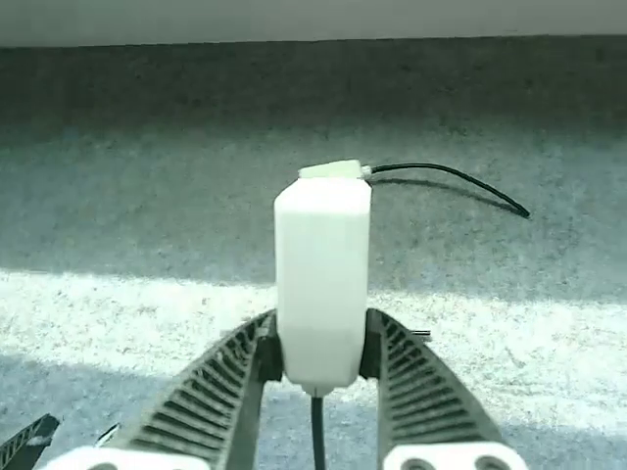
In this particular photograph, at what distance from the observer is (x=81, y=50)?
1.520 feet

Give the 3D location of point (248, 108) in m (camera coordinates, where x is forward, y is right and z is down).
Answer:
(0.413, -0.074, -0.119)

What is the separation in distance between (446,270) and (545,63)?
0.672ft

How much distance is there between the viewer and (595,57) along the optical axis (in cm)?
37.7

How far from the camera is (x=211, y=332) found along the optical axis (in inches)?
13.82

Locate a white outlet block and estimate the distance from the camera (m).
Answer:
(322, 284), 0.106 m

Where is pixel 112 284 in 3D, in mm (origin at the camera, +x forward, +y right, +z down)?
(376, -183, 42)

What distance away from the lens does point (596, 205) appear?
0.339 m

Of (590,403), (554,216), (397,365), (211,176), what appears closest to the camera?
(397,365)

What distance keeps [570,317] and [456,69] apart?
0.228m

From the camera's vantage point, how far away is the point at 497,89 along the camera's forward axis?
38.1 cm

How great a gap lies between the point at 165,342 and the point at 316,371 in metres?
0.276

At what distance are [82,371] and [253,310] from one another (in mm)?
146

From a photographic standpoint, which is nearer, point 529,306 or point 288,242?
point 288,242

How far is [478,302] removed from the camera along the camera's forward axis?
32.9cm

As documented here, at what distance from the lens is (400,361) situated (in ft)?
0.335

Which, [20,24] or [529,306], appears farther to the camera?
[20,24]

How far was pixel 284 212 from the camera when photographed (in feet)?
0.333
